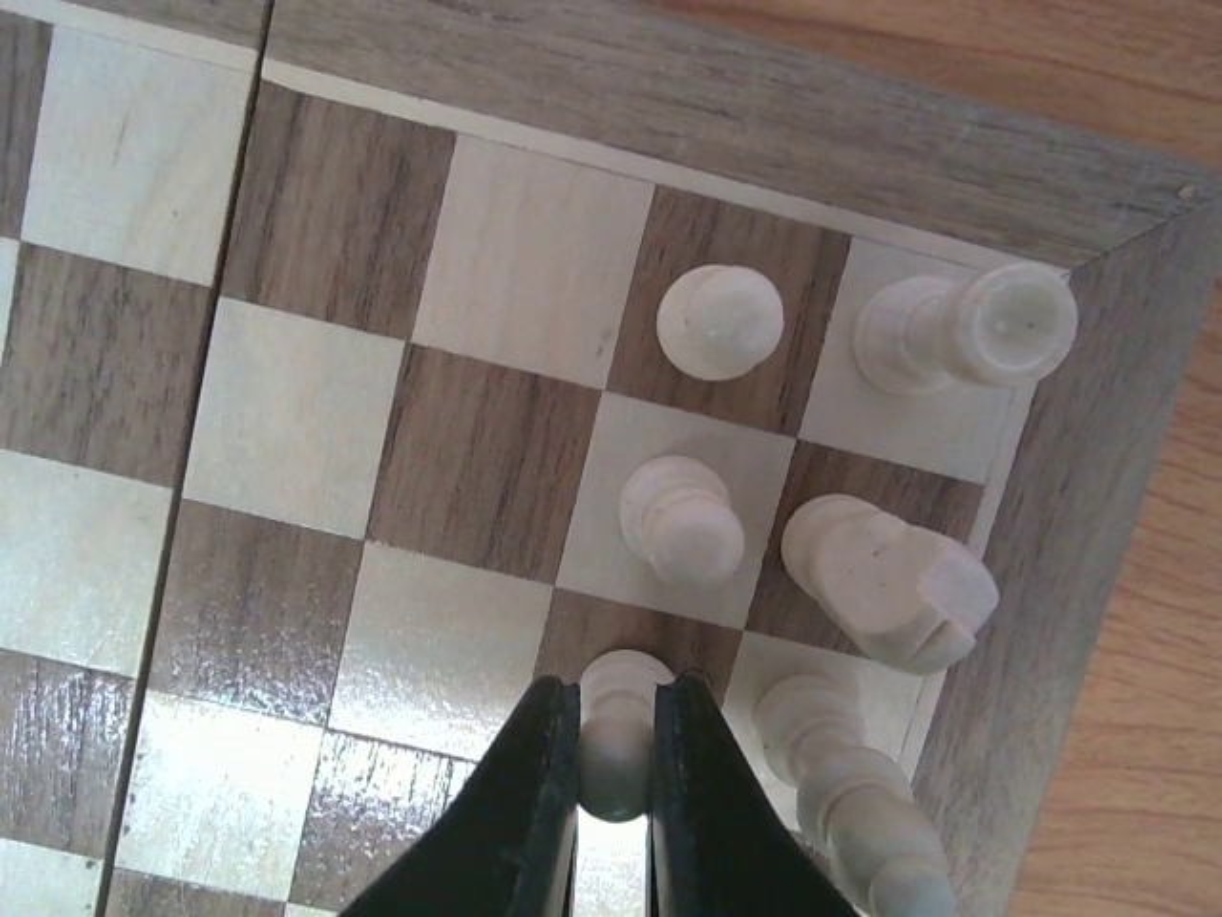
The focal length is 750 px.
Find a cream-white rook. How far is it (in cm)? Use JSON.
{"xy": [999, 329], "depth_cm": 8.0}
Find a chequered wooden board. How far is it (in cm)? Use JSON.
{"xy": [430, 373], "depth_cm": 11.0}
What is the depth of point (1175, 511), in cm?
13.9
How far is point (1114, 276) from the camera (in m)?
0.110
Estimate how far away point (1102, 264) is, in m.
0.109
